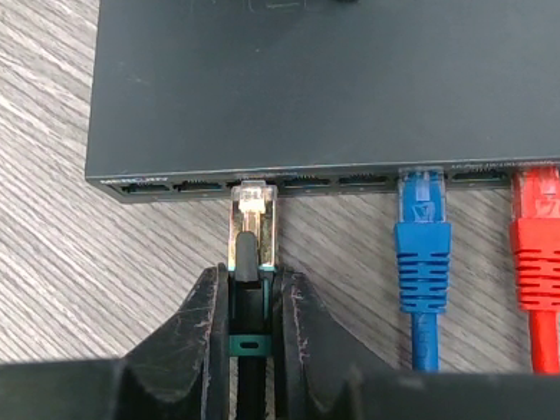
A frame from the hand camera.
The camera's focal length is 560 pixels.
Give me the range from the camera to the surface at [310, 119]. 13.8 cm
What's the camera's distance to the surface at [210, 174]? 13.9 cm
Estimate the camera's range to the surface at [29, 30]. 18.5 cm
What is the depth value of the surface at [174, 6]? 15.2 cm
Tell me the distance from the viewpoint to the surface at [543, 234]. 13.2 cm
